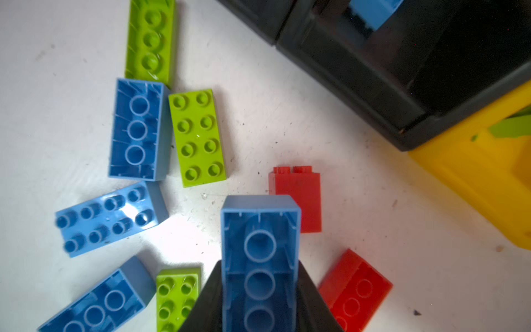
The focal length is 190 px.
Prompt: Should a rope on the yellow bin at (473, 170) be pulled rightwards to centre it in the frame? Return JSON.
Response: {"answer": "no"}

Prompt: Working left-to-right across the frame, which of the green brick at (198, 143) and the blue lego at (115, 216) gets handled last, the green brick at (198, 143) or the blue lego at (115, 216)? Return JSON.
Response: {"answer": "the green brick"}

Prompt: From the camera's view, can you rule out the green brick at (198, 143) being to the right of the blue lego at (115, 216)? Return JSON.
Response: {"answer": "no"}

